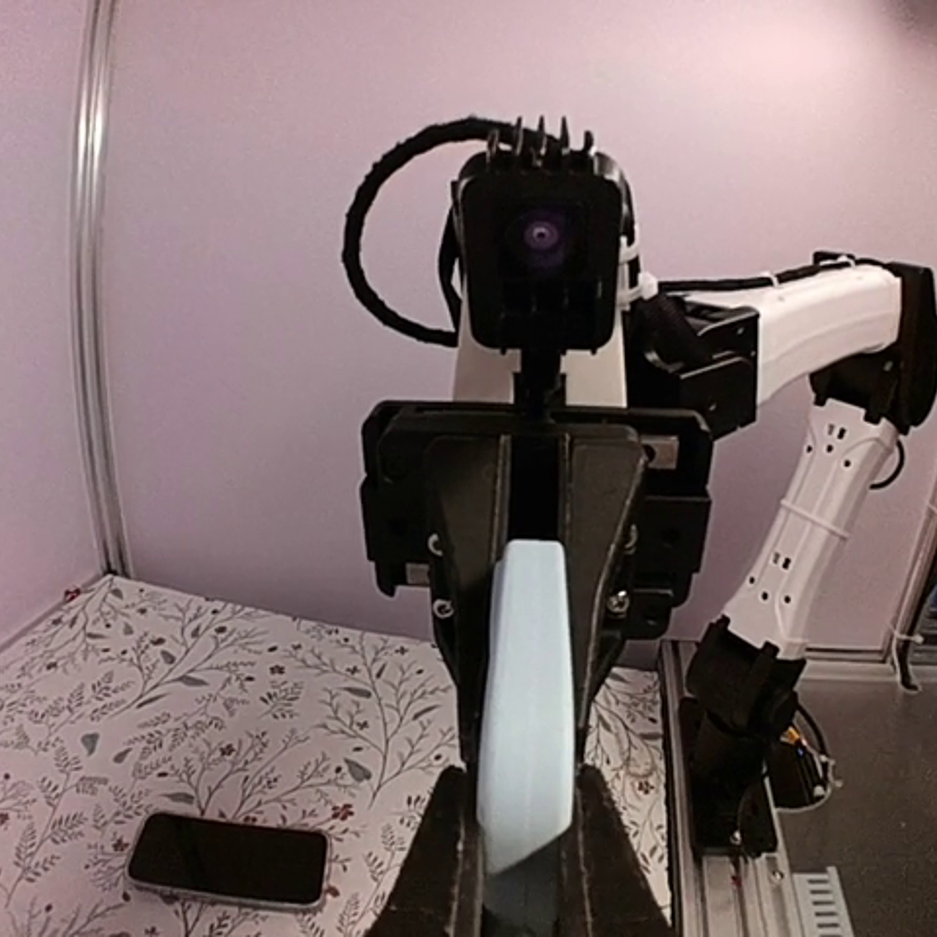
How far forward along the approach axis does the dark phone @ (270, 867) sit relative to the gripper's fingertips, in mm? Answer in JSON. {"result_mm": 164}
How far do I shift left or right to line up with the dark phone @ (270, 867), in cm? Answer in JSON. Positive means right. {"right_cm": -17.7}
